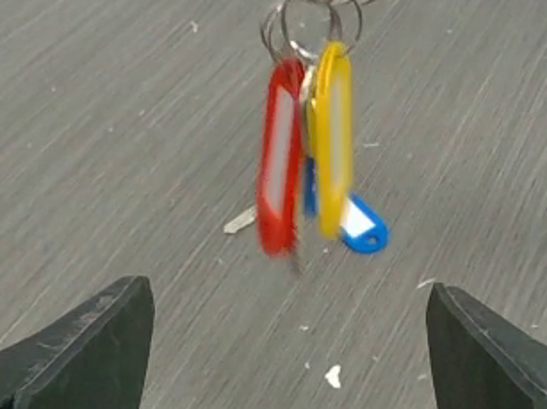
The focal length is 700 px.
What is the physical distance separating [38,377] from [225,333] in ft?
0.745

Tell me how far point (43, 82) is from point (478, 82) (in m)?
0.269

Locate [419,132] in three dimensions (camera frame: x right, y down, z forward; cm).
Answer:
(8.2, -4.0, 39.2)

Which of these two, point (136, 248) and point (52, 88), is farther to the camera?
point (52, 88)

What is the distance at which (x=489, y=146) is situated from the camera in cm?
38.2

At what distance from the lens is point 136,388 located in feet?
0.443

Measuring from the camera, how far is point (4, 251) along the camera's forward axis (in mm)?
355

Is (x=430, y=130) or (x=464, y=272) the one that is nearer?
(x=464, y=272)

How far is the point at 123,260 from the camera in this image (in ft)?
1.133

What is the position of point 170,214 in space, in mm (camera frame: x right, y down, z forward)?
(-53, 5, 364)

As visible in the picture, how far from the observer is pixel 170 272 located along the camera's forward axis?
338 millimetres

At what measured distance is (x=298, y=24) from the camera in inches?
18.38

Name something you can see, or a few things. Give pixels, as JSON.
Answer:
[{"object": "dangling keys", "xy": [287, 150]}]

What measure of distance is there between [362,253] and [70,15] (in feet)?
0.941

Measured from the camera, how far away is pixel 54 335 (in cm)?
10.8

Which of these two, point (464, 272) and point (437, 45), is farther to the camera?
point (437, 45)

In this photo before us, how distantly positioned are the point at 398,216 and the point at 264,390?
115mm

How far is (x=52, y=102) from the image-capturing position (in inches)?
16.92
